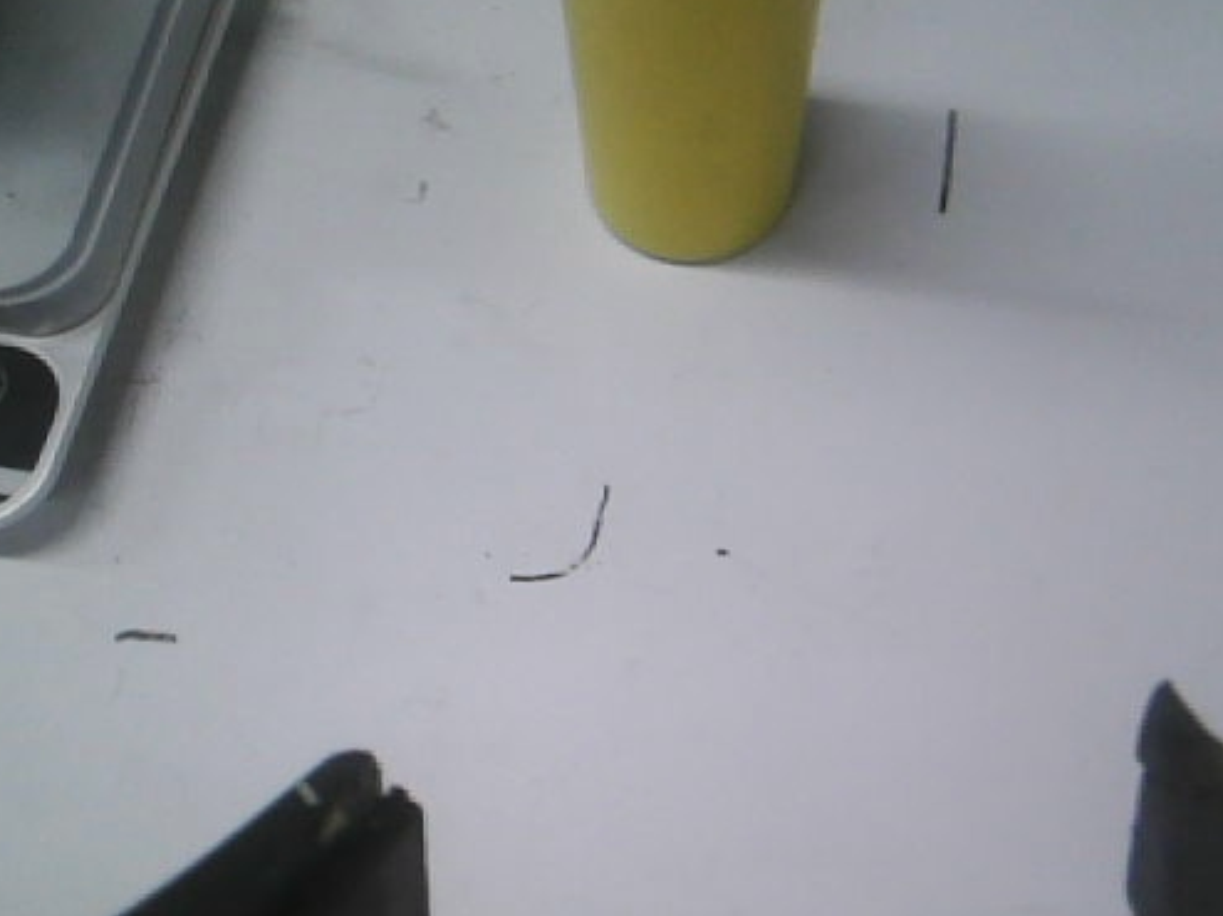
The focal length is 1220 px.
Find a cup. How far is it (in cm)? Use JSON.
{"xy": [689, 23], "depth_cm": 25.5}
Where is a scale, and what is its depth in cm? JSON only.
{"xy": [90, 53], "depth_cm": 32.9}
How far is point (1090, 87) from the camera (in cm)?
38.8
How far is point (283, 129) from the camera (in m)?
0.367
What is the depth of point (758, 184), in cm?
33.0
